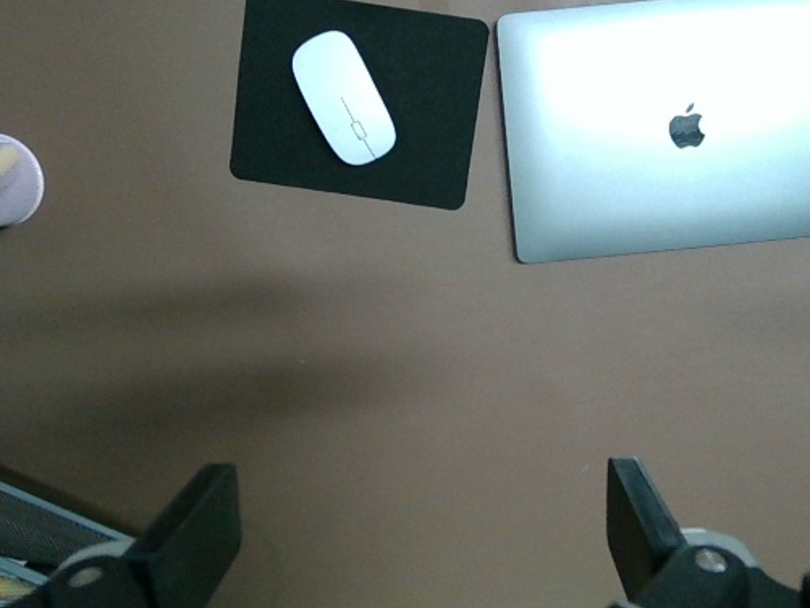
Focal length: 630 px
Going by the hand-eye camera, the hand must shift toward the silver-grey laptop up.
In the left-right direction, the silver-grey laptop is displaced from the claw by 202 millimeters right.
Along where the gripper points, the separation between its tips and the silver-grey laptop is 379 millimeters.
